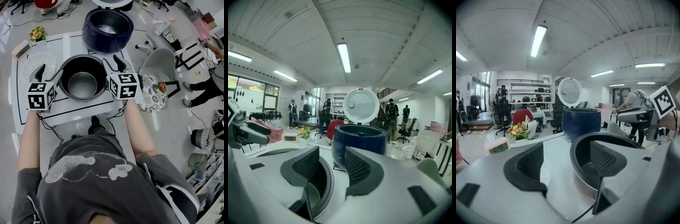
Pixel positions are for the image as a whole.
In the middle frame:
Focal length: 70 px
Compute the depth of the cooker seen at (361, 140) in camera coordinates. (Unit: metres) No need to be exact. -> 0.23 metres.
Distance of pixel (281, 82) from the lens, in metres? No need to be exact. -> 3.03 metres.
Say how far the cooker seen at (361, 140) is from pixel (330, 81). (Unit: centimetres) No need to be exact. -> 393 centimetres.
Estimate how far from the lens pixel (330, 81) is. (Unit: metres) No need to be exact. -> 3.63 metres.
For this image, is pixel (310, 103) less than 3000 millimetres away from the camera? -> No.
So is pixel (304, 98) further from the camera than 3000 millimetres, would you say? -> Yes.
